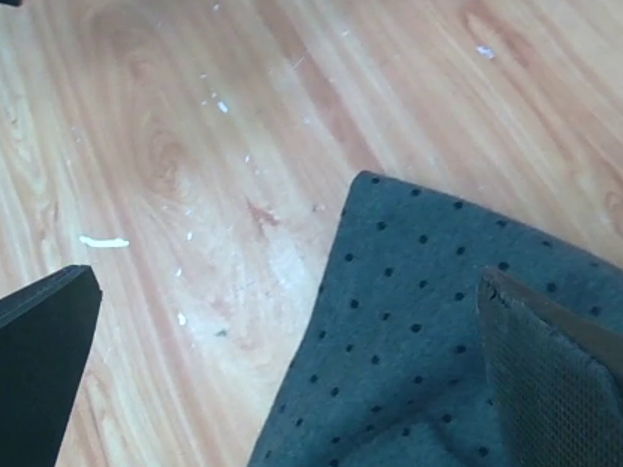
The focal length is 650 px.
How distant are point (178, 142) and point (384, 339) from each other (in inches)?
6.95

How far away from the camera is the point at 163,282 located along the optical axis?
363mm

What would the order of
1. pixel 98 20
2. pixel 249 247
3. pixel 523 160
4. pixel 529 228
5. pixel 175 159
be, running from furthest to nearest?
pixel 98 20, pixel 175 159, pixel 249 247, pixel 523 160, pixel 529 228

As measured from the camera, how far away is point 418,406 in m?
0.292

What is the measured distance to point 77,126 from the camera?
40.8 cm

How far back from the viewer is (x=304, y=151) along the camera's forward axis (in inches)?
14.09

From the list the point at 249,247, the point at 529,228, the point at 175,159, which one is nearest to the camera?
the point at 529,228

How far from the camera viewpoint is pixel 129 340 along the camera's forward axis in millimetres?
361

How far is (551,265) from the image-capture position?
27.3 cm

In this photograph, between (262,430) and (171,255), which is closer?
(262,430)

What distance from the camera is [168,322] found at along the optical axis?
357 millimetres

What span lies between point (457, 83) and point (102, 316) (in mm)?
237

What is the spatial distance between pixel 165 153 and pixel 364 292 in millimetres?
153

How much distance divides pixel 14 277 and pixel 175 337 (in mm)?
120

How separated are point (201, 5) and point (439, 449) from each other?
0.295 metres

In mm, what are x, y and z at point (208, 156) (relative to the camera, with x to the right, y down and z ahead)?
(-60, -45, 375)

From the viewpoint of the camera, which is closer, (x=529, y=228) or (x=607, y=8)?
(x=529, y=228)

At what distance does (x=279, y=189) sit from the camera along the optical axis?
0.357 meters

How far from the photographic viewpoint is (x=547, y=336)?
0.106 meters

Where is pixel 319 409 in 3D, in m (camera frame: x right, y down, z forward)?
(0.004, 0.078, 0.293)

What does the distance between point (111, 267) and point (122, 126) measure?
3.51 inches

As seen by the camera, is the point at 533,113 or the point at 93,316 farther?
the point at 533,113

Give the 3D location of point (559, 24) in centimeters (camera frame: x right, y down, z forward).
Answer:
(13.0, -11.0, 33.3)
